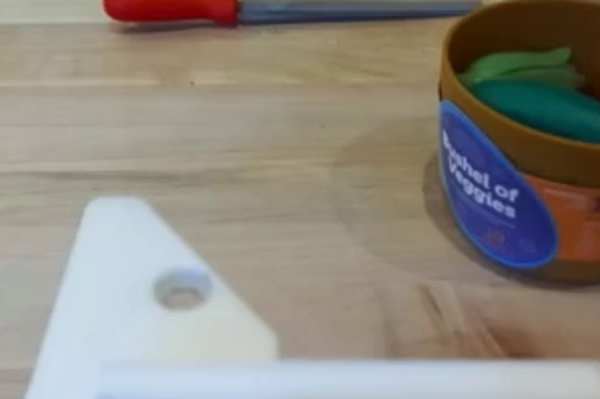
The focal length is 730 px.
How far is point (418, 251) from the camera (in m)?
0.391
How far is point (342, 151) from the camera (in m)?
0.460
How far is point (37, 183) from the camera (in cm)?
43.9
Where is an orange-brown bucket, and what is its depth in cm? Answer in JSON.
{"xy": [542, 211], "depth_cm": 33.5}
